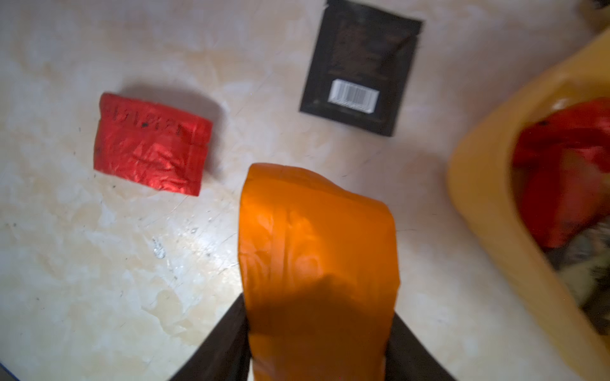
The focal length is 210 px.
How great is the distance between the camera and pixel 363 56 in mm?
170

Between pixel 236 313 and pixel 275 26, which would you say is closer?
pixel 236 313

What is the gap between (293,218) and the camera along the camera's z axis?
0.228ft

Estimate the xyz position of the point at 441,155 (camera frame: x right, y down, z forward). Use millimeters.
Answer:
(112, -25, 178)

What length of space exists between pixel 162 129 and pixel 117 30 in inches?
4.14

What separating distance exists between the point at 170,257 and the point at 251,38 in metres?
0.182

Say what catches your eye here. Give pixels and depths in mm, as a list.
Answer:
- orange tea bag (317, 237): 69 mm

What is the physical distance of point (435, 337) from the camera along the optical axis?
0.590ft

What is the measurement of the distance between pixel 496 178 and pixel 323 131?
0.377 feet

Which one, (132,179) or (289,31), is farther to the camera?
(289,31)

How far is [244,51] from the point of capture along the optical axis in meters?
0.176

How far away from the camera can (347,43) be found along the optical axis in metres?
0.171

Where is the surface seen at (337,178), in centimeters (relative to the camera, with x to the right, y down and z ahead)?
(2.6, -0.8, 17.8)

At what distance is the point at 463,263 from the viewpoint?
0.588 feet

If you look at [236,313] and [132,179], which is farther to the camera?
[132,179]

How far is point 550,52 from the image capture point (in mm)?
177

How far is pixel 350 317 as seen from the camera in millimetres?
68

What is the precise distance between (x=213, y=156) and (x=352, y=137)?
0.382 feet
